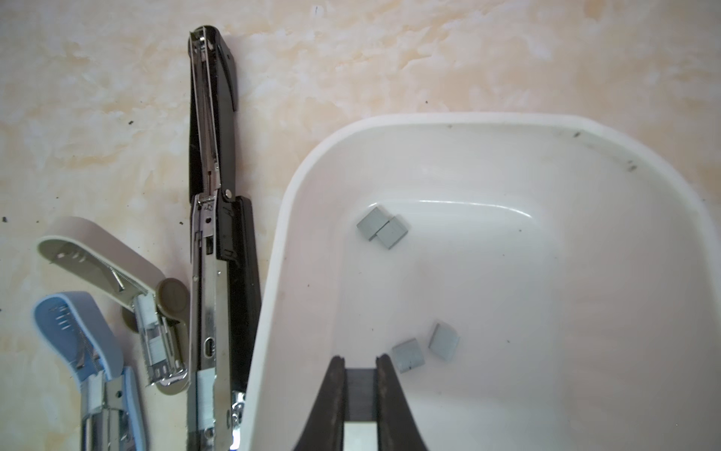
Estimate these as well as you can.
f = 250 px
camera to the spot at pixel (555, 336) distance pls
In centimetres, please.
14.2 centimetres.
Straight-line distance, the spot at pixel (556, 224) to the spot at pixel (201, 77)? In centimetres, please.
26.3 centimetres.
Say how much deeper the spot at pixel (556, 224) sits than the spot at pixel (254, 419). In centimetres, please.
6.2 centimetres.
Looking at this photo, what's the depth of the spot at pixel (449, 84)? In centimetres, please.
19.3 centimetres.
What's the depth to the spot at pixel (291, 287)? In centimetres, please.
11.8 centimetres.
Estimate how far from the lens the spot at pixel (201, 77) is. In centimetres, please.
18.9 centimetres.
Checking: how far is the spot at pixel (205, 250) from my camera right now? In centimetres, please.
15.5 centimetres.
